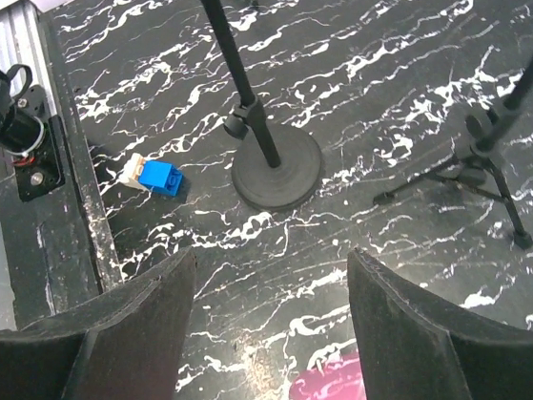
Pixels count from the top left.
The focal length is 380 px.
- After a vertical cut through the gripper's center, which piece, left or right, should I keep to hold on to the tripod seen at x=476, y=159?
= right
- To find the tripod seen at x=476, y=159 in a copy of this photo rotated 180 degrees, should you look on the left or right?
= left
